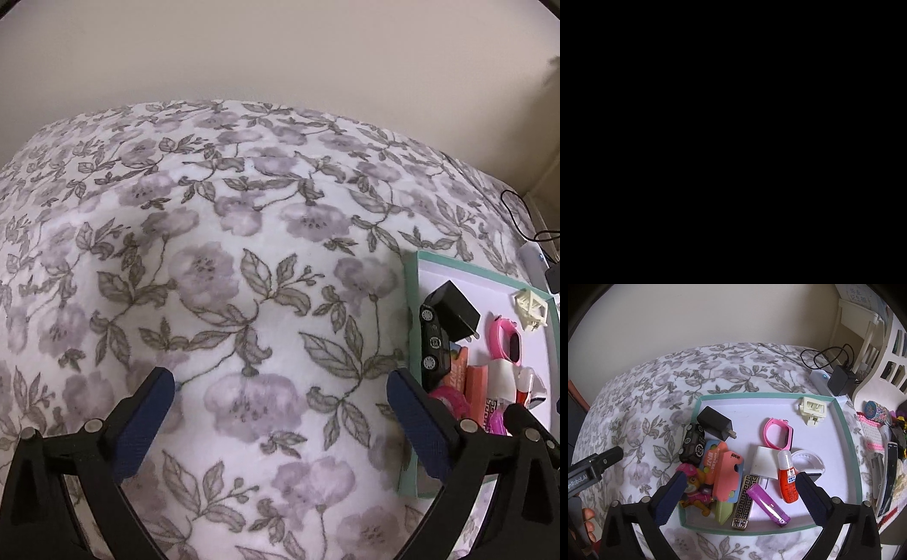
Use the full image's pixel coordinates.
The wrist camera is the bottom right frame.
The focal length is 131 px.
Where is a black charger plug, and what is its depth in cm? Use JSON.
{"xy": [714, 423], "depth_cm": 19.6}
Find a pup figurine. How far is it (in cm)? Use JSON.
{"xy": [695, 487], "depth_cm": 14.8}
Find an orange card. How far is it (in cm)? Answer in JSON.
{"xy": [726, 472], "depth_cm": 16.4}
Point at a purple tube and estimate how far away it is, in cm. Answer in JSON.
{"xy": [767, 504], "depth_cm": 15.5}
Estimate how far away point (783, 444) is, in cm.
21.3
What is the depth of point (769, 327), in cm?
36.2
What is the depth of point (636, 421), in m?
0.27
